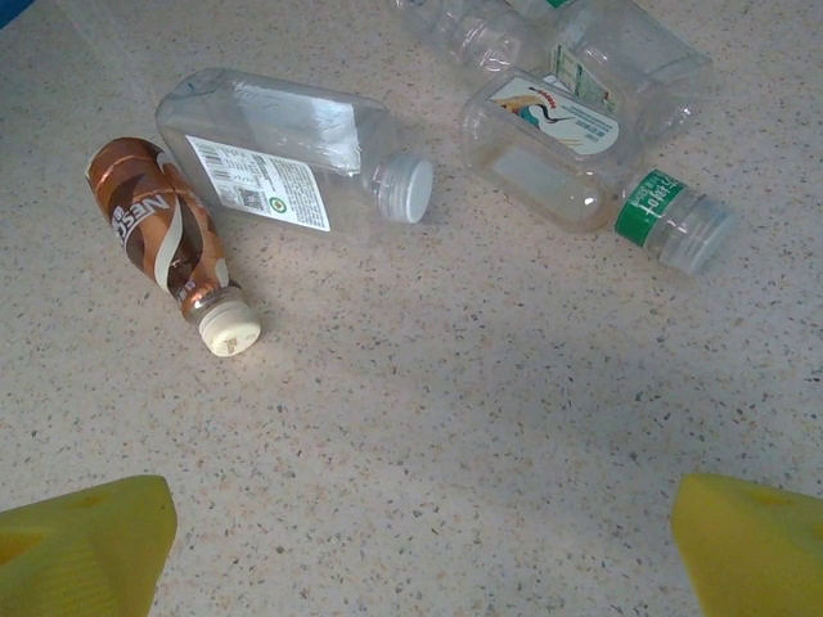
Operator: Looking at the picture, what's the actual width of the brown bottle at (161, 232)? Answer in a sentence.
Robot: The real-world width of the brown bottle at (161, 232) is close to 5.1 cm.
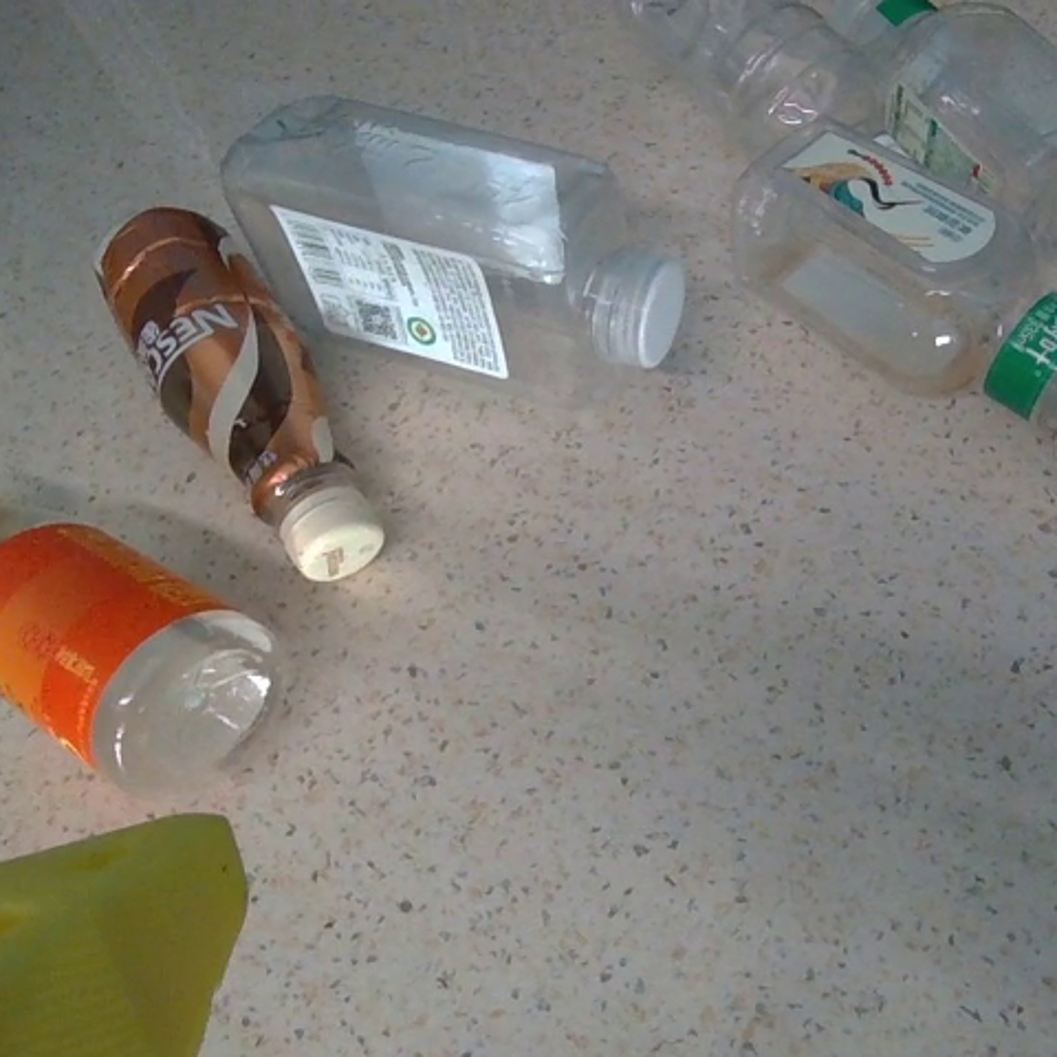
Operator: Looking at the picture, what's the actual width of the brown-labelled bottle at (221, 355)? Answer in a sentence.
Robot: The real-world width of the brown-labelled bottle at (221, 355) is close to 5.1 cm.
